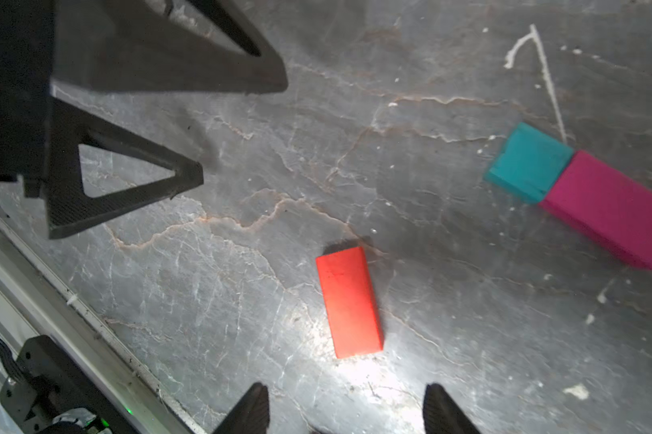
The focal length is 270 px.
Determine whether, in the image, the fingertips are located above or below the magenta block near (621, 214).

In the image, the fingertips are below the magenta block near (621, 214).

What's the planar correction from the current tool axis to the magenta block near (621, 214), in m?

Move 0.135 metres to the right and 0.038 metres up.

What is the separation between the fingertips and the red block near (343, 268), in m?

Distance is 0.078 metres.

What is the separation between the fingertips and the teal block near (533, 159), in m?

Distance is 0.141 metres.

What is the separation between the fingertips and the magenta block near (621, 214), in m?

Distance is 0.155 metres.

